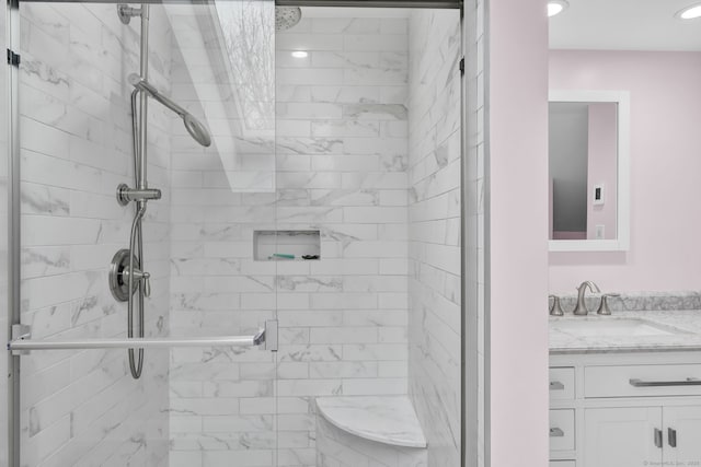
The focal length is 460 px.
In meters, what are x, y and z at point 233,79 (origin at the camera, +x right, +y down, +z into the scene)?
(-0.32, -0.43, 1.27)

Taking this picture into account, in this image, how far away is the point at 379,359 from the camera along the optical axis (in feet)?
7.43

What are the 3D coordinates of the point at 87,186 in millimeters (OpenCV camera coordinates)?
(-713, -127, 1238)

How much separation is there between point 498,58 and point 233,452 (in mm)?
1250

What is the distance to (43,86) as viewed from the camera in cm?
127

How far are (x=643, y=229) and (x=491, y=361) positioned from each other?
5.82 feet

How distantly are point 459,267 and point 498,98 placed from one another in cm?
48

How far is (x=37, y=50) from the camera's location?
127cm

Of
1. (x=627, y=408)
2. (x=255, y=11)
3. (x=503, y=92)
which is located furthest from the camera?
(x=627, y=408)

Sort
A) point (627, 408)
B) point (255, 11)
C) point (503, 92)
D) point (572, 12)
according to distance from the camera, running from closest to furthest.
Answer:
point (503, 92) → point (255, 11) → point (627, 408) → point (572, 12)

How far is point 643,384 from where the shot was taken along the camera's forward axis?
5.57 feet

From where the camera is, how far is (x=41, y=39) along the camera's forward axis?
1265 mm

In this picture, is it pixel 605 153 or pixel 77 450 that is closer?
pixel 77 450

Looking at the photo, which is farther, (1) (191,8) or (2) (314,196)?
(2) (314,196)

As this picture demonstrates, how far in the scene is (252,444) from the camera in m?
1.30

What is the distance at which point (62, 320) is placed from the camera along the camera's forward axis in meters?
1.25

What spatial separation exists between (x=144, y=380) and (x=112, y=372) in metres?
0.09

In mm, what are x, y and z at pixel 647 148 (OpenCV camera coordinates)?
(1546, -444, 2379)

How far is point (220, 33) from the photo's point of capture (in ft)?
4.15

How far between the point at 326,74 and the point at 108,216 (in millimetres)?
1396

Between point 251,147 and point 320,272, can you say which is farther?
point 320,272

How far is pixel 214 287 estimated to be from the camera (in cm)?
128

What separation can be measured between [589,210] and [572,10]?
38.0 inches
